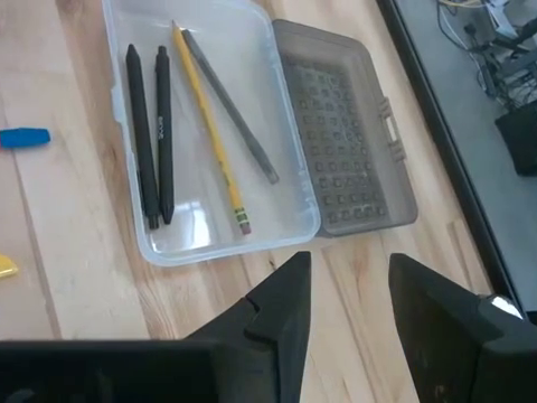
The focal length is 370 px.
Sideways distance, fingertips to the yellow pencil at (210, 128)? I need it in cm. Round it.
left: 10 cm
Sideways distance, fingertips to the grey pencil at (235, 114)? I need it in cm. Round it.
left: 8 cm
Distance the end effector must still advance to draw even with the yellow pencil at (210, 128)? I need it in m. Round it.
approx. 0.20 m
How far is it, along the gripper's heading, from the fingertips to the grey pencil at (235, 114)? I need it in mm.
approx. 220 mm
